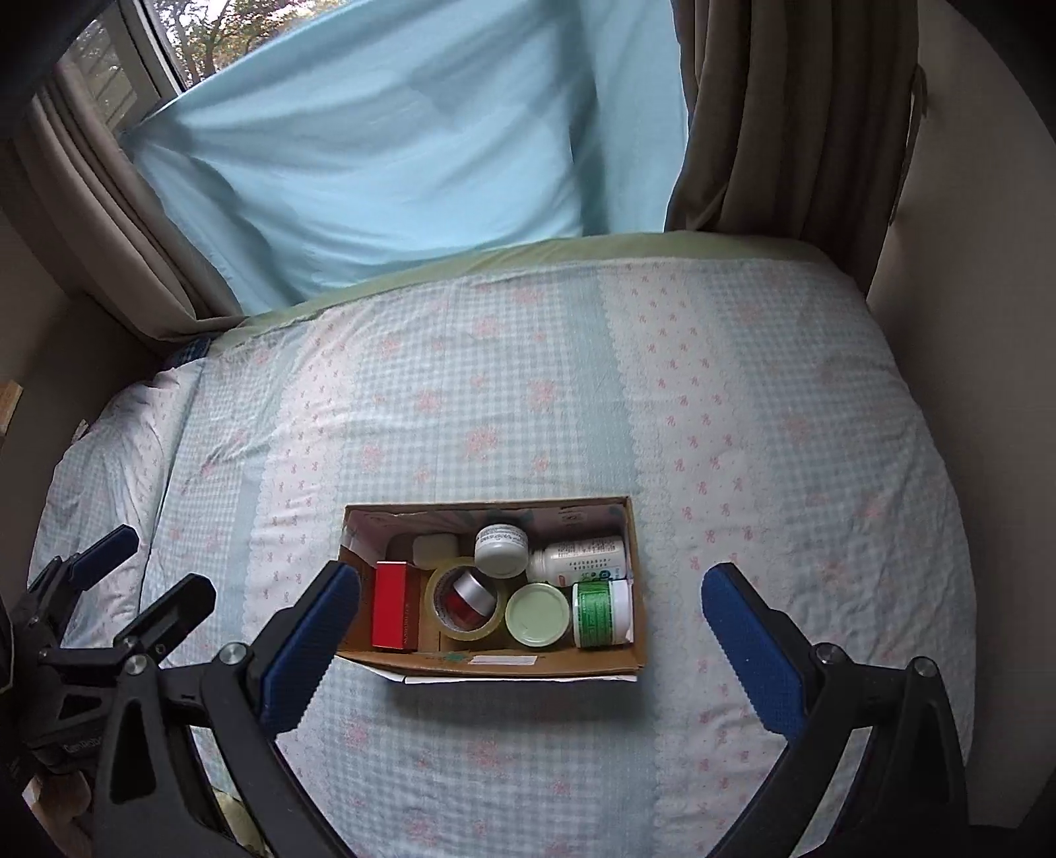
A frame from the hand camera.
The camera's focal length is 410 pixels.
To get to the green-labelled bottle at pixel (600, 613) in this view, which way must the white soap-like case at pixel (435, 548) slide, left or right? Right.
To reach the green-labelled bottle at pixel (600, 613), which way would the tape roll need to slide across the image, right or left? Right.
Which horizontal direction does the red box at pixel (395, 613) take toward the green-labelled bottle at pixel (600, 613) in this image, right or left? Right.
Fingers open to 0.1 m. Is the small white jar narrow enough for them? Yes.
